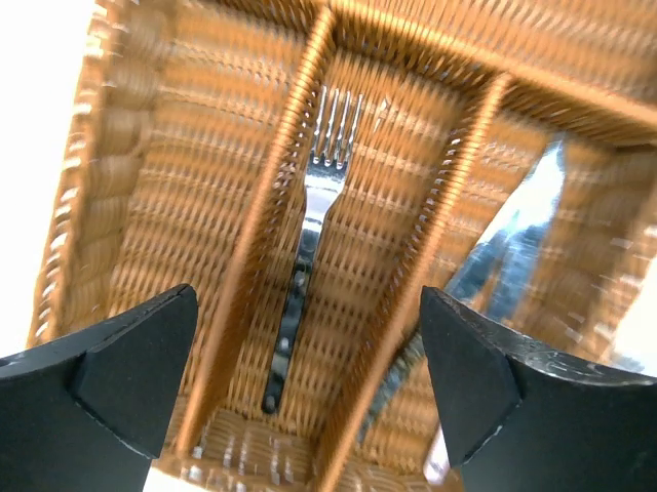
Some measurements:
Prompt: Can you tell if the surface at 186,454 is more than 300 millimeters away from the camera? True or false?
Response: false

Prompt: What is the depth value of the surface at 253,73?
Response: 234 millimeters

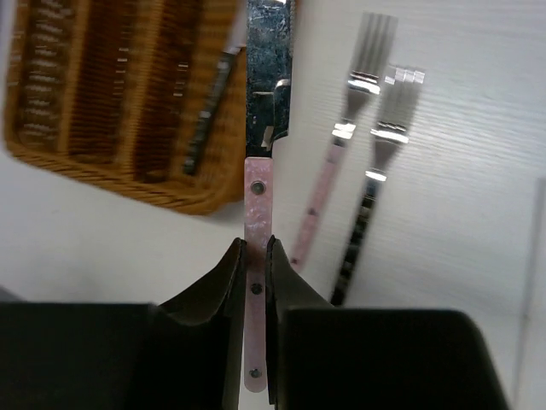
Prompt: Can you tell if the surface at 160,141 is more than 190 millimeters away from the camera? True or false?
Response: true

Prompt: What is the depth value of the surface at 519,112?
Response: 231 millimeters

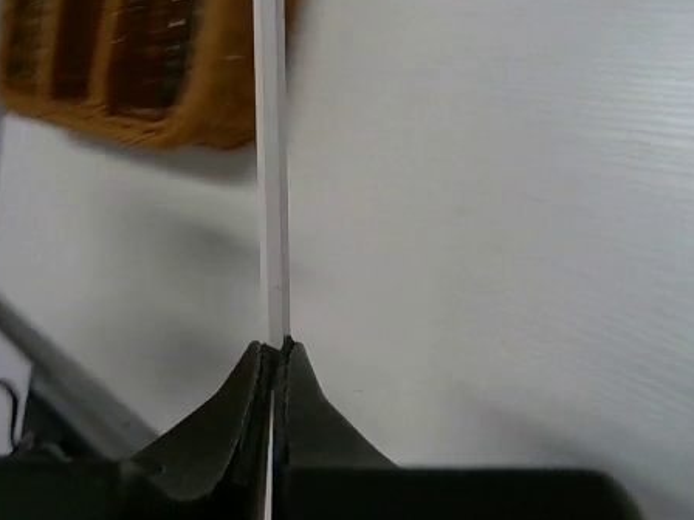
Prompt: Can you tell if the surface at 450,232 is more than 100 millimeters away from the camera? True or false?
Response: true

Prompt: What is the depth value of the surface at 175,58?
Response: 394 millimeters

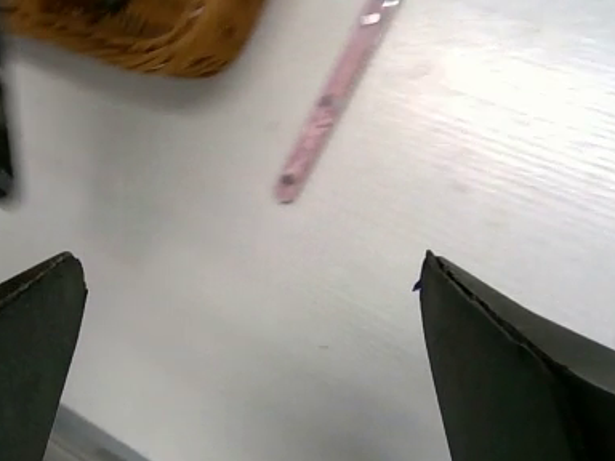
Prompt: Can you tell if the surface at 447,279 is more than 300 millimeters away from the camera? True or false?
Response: false

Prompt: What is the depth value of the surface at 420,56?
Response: 318 millimeters

